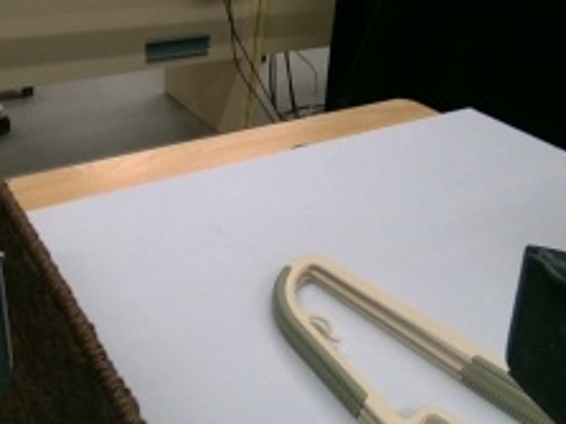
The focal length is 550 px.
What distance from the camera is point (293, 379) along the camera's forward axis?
33.2cm

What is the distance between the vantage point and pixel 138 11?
4.872 ft

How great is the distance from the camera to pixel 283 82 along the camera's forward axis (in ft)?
6.892

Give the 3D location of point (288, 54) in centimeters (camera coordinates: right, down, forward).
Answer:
(1.1, -57.8, 207.7)

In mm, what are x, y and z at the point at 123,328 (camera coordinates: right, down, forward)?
(-104, 76, 345)

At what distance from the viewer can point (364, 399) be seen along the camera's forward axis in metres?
0.313

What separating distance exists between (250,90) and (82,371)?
5.633 ft

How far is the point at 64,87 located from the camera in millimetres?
2184

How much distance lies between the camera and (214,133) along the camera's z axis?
2009mm

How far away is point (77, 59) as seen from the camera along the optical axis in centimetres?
143.3

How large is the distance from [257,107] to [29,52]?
790 mm

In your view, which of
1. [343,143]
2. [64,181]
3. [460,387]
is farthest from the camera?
[343,143]

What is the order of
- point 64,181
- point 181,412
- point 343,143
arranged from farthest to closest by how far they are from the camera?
point 343,143 → point 64,181 → point 181,412

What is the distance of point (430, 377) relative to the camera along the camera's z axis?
352 millimetres

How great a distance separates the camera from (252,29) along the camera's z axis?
5.728 ft

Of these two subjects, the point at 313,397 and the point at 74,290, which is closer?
the point at 313,397

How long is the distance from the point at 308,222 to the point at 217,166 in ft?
0.483

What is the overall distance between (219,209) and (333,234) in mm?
100

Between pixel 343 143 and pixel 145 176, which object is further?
pixel 343 143

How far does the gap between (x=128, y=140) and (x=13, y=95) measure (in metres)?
0.603

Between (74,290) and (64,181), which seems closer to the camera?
(74,290)

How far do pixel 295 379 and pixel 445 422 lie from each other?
0.085m

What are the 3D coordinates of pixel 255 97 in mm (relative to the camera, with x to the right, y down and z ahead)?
(-99, -381, 1869)
